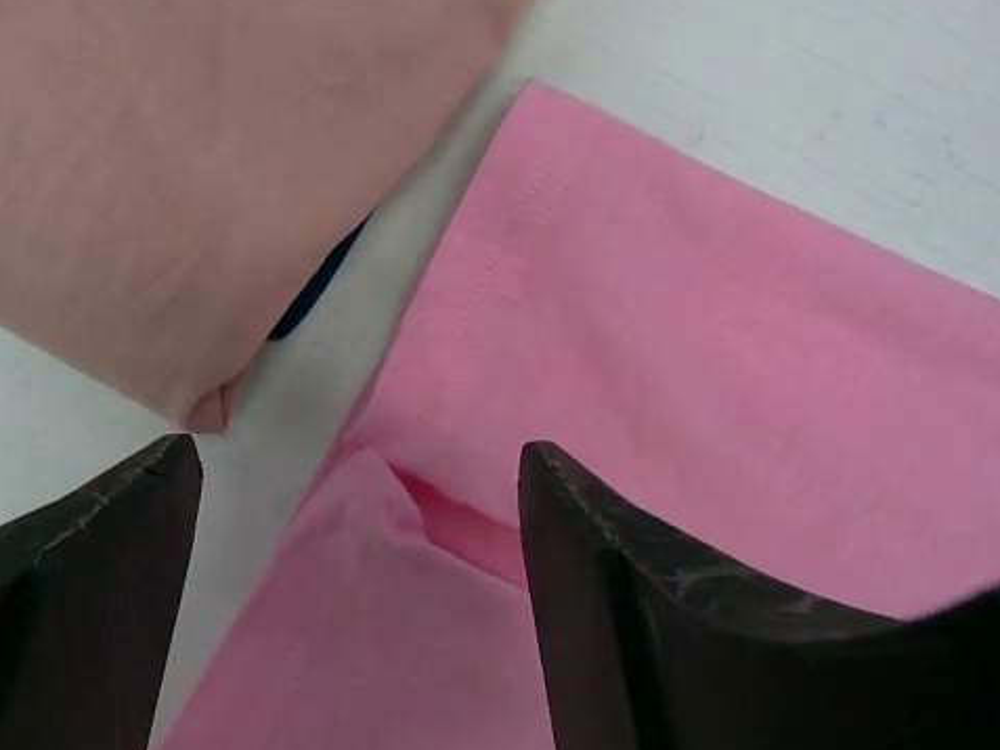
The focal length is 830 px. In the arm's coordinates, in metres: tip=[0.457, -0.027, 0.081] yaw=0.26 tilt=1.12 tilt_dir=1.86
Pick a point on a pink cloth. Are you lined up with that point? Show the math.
Pink cloth: at (812, 401)
Where the gripper would land if lowered vertically: (381, 489)
Error right in the picture ≈ 0.107 m
Error up in the picture ≈ 0.021 m
Picture right, in the arm's axes = (cos(yaw), sin(yaw)) = (cos(0.26), sin(0.26)) = (0.966, 0.257)
Picture up, in the arm's axes = (-sin(yaw), cos(yaw)) = (-0.257, 0.966)
Move = error right * picture right + error up * picture up = 0.107 * (0.966, 0.257) + 0.021 * (-0.257, 0.966) = (0.098, 0.048) m
Goal = tip + move = (0.457, -0.027) + (0.098, 0.048) = (0.555, 0.021) m
Length of the move = sqrt(0.098^2 + 0.048^2) = 0.109 m
Lined up (within 0.02 m)? 0.109 >= 0.02, so no
